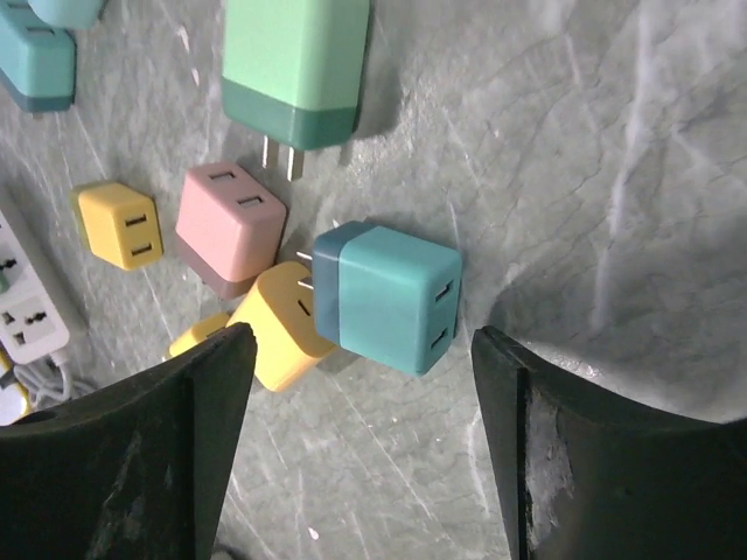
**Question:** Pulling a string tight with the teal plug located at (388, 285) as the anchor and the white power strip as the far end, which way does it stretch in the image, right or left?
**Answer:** left

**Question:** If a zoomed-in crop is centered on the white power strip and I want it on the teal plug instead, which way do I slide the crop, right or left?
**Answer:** right

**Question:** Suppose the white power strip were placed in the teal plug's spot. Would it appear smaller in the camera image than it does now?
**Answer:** no

